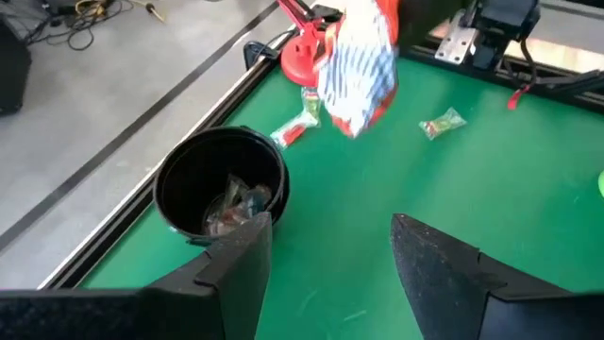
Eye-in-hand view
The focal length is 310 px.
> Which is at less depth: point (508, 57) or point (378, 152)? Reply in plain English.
Comparing how far point (508, 57) and point (378, 152) are from the camera, the nearer is point (378, 152).
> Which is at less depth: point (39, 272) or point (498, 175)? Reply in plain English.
Comparing how far point (39, 272) and point (498, 175) are from the camera, the nearer is point (498, 175).
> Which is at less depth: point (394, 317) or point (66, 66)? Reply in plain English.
Comparing how far point (394, 317) and point (66, 66) are from the camera, the nearer is point (394, 317).
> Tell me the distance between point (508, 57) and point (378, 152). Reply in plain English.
The Euclidean distance from point (508, 57) to point (378, 152) measures 34.3 cm.
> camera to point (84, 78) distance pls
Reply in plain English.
Point (84, 78) lies at roughly 195.2 cm from the camera.
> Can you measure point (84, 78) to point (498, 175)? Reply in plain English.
Straight-line distance, point (84, 78) to point (498, 175): 235.5 cm.
